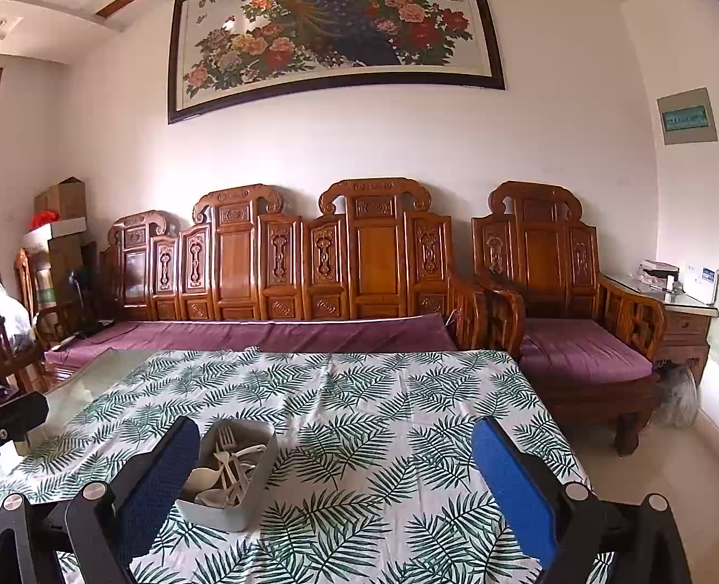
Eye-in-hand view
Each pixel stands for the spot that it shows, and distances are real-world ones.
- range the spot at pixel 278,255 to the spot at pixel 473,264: 36 in.
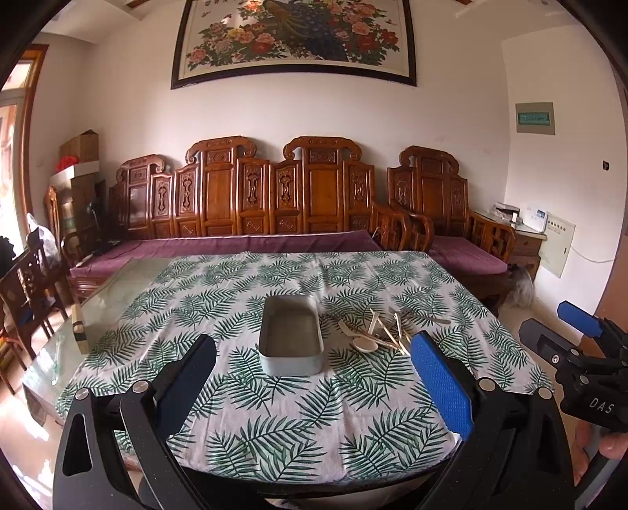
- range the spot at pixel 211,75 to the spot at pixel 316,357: 73 in.
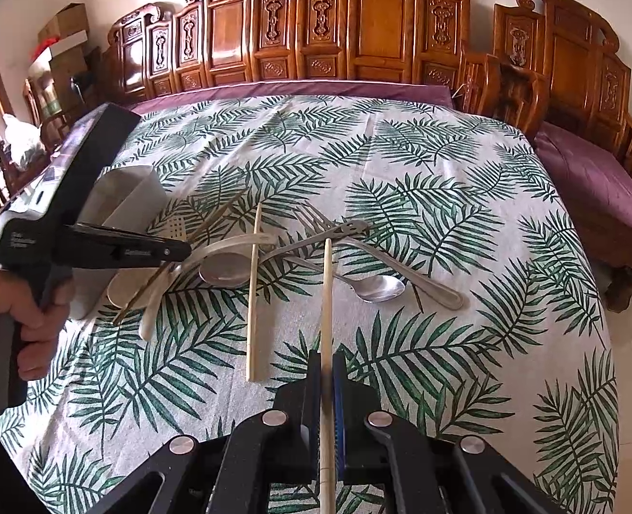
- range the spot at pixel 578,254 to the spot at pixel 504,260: 5 in.
